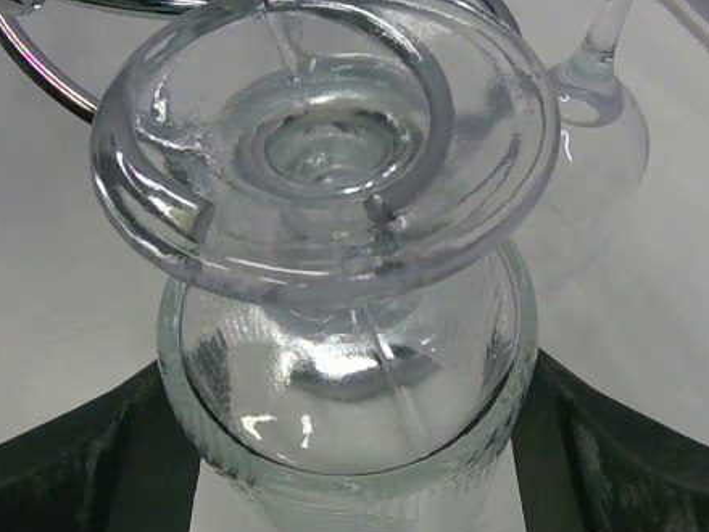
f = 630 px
**Camera-wise, the spot at pixel (x=688, y=255) or the spot at pixel (x=284, y=389), which is closer?**
spot at pixel (x=284, y=389)

**what depth is the spot at pixel (x=672, y=86) at
Answer in mm. Leave out the unit.**
403

**Looking at this photo, what's the depth of the spot at pixel (x=176, y=231) in mm? Leave out the unit.**
80

**Depth estimate for the spot at pixel (x=640, y=482), please. Answer in mm. Leave out the unit.**
71

**Check whether the distance from the camera to the spot at pixel (x=664, y=166) is below 700 mm.**
yes

**How much distance separates the camera from the spot at pixel (x=614, y=202) in mm? Leave out the unit.**
365

